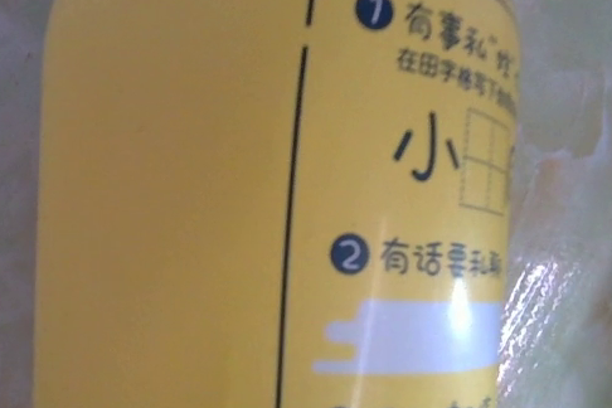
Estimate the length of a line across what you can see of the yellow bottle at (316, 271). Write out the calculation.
Physical span ≈ 5.2 cm
Endpoints: (37, 264), (503, 277)
Span in pixels = sqrt((503 - 37)^2 + (277 - 264)^2) = 466 px
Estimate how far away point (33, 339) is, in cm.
10.9
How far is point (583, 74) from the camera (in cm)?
11.6
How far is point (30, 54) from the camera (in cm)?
10.8
